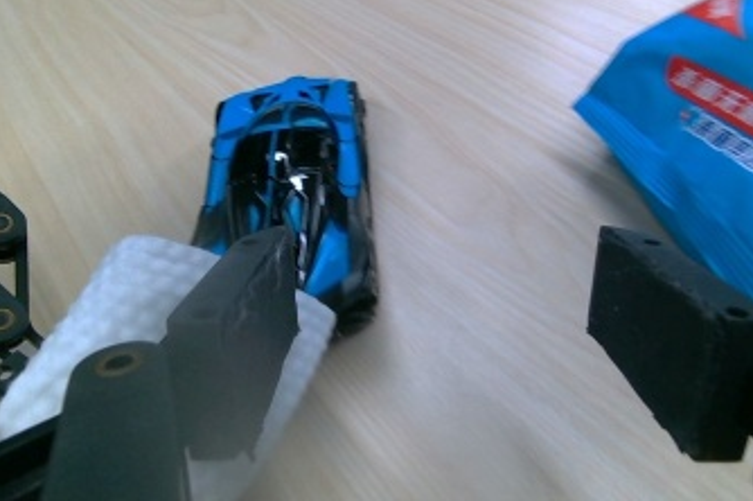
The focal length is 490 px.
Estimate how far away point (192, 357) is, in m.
0.07
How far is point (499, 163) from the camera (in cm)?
21.7
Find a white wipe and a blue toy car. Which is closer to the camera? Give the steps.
White wipe: pixel (125, 285), depth ≈ 10.4 cm
Blue toy car: pixel (289, 156), depth ≈ 18.9 cm
Depths: 10.4 < 18.9
Closer: white wipe
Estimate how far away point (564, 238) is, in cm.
18.9
